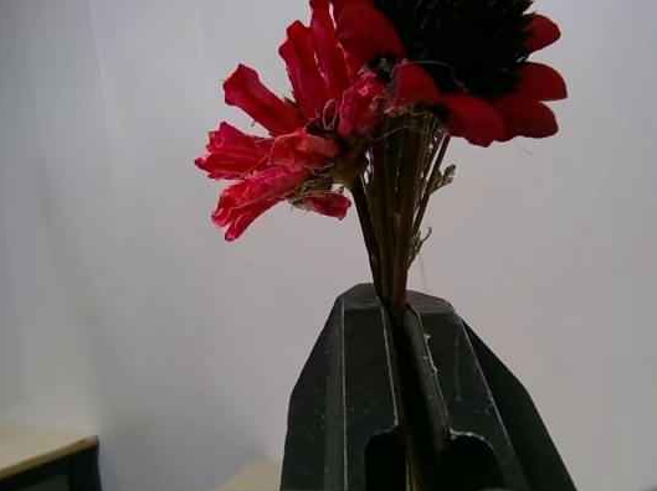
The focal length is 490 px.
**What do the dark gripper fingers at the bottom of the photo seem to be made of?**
They seem to be made of hard black plastic with scuffed edges.

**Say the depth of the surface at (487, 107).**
8.3 cm.

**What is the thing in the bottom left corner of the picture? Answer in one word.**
Table

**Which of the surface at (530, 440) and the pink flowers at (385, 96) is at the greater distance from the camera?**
The pink flowers at (385, 96).

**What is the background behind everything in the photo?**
A plain, pale wall

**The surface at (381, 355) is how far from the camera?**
6.8 cm.

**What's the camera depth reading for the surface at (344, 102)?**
8.4 cm.

